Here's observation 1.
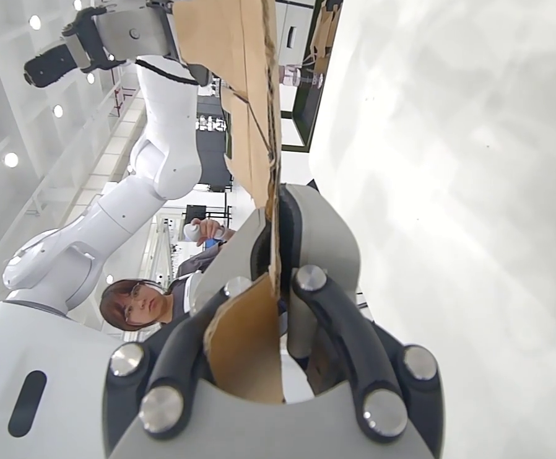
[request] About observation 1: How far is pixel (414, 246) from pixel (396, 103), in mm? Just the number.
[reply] 187
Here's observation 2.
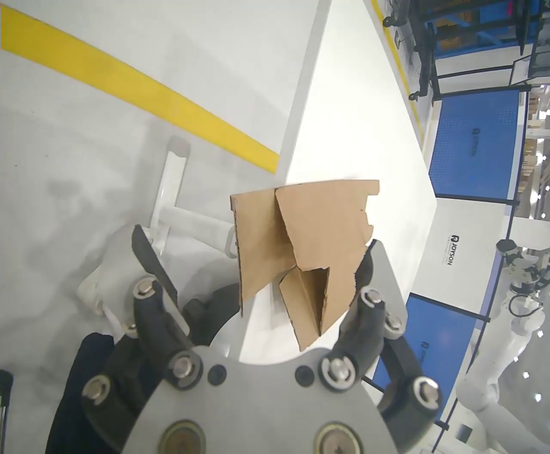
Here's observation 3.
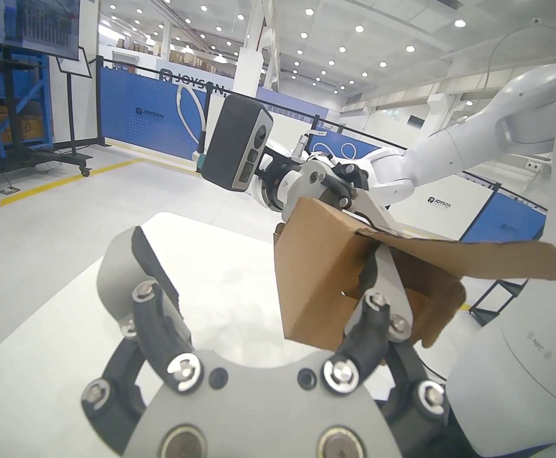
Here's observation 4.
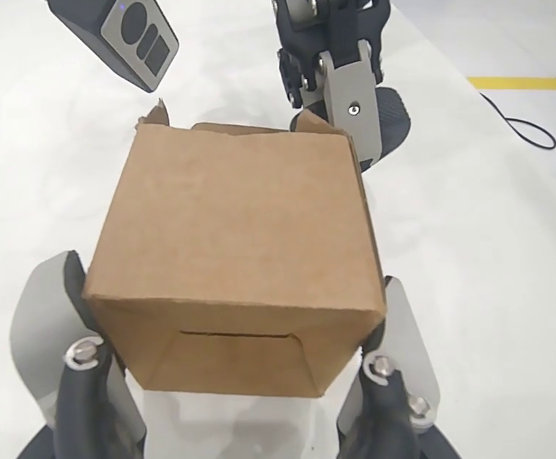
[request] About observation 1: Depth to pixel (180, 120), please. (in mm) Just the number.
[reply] 445
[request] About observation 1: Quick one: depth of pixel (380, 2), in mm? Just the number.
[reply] 380
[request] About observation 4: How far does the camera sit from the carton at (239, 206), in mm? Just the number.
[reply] 110
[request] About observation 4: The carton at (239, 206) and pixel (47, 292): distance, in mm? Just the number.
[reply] 61
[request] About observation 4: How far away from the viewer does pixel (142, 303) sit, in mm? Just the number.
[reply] 86
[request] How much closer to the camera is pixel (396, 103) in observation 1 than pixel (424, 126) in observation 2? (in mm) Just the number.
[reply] 2451
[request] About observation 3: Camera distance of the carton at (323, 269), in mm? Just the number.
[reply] 114
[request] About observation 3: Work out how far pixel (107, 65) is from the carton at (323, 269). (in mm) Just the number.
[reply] 4342
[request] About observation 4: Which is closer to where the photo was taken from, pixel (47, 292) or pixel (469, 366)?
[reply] pixel (47, 292)
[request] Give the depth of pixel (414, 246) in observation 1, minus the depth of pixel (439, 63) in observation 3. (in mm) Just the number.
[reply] -3938
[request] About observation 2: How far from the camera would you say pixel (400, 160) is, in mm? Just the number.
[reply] 370
